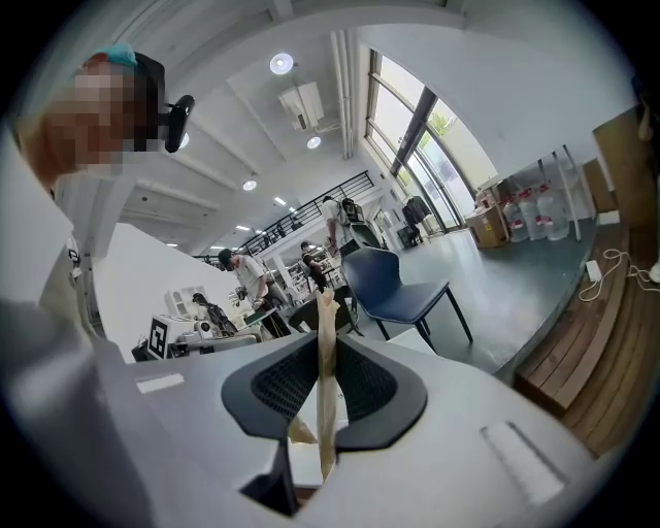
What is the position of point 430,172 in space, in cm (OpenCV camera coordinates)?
(233.7, -201.4, 305.1)

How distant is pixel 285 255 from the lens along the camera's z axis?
21.232ft

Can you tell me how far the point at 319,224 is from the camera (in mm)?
5938

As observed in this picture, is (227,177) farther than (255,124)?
Yes

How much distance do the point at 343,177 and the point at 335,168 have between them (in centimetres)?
55.5

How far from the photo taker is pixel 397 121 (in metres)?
2.939

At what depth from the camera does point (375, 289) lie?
0.987m

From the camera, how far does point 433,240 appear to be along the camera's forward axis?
374.6 cm

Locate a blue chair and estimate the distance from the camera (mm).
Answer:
[397,289], 1029 mm

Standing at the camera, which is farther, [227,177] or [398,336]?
[227,177]

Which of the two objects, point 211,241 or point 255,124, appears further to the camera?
point 211,241

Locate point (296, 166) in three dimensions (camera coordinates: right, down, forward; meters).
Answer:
(-1.491, -3.873, 5.973)

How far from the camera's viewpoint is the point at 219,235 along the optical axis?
6413 mm

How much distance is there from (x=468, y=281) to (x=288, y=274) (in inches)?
230.26

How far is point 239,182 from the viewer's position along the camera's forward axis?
5603 mm

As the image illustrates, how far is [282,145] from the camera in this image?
16.227ft

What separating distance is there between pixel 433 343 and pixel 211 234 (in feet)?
28.149

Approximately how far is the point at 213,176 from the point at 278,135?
9.176 ft
